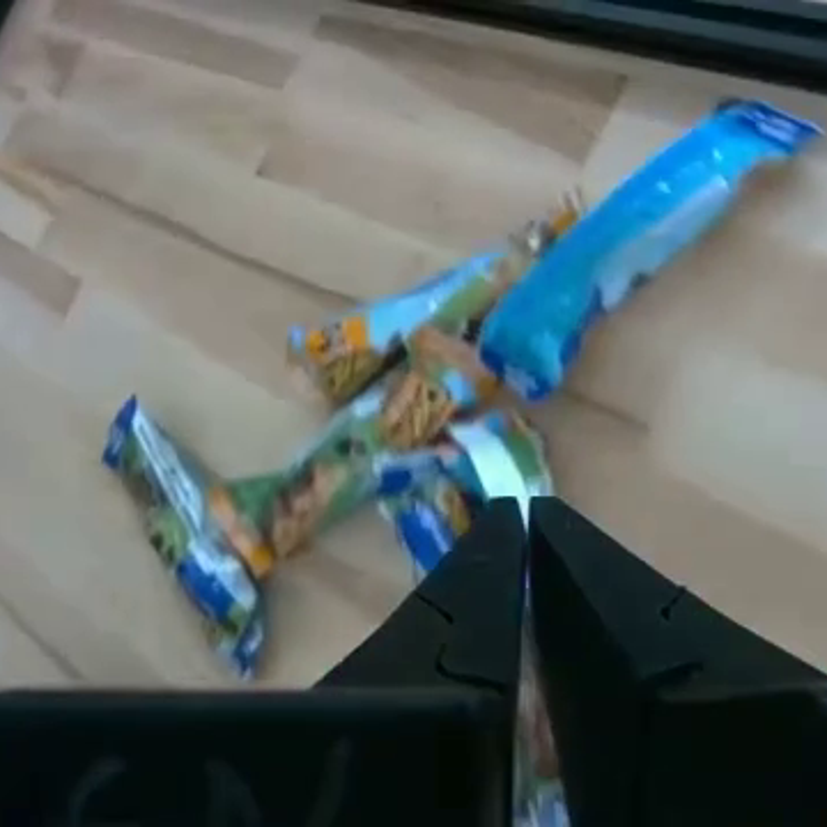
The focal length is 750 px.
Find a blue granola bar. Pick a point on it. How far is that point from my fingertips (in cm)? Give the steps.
Where the fingertips would meet: pixel (539, 536), depth ≈ 10.9 cm
Blue granola bar: pixel (632, 242), depth ≈ 24.4 cm
Forward = object depth − fingertip depth = 24.4 − 10.9 = 13.5 cm
Right of the fingertips ≈ 4.4 cm
Down from the fingertips ≈ -7.2 cm
Total distance = √(forward² + right² + down²) = √(13.5² + 4.4² + (-7.2)²) = 15.9 cm
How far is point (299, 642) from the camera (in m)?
0.298
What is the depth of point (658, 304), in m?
0.263
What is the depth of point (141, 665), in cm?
33.2
